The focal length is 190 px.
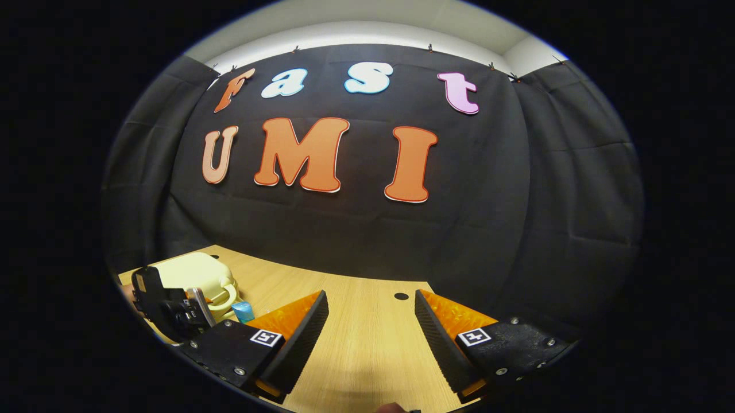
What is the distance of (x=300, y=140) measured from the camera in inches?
23.11

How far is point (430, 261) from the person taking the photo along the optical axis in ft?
2.205

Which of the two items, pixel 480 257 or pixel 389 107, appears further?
pixel 480 257

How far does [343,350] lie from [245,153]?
831 mm

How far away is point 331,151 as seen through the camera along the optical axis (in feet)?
1.931

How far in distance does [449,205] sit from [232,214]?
2.914 feet

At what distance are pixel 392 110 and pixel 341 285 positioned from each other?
0.744 m

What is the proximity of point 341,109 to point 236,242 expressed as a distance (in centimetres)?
79.2

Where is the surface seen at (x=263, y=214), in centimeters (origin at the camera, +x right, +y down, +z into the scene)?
(-42.4, 0.9, 64.1)

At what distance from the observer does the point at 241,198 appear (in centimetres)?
62.8

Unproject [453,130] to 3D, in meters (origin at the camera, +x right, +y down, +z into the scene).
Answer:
(0.305, -0.341, 0.566)

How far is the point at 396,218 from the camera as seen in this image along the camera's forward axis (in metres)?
0.632

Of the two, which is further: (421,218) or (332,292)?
(421,218)

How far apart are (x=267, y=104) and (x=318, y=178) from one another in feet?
1.608

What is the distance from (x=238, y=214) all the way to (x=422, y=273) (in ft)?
2.720

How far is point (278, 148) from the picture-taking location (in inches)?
23.21

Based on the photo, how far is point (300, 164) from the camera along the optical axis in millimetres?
596

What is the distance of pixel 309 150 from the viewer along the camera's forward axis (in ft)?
1.932

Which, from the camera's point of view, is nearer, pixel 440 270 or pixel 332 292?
pixel 332 292

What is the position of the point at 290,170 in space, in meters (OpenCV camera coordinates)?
(-0.287, -0.171, 0.600)

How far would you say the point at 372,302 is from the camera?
530 mm
